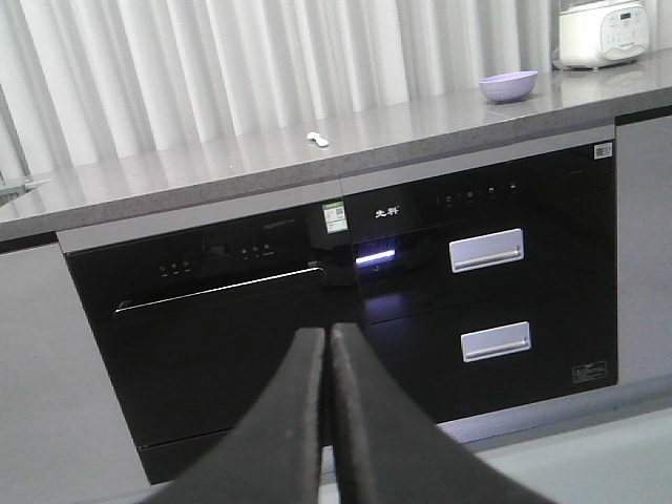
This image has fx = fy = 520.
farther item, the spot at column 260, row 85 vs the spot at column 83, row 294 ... the spot at column 260, row 85
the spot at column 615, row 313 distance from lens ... 49.9 in
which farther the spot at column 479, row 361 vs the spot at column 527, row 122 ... the spot at column 479, row 361
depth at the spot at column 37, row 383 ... 45.5 in
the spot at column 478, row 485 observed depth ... 2.4 in
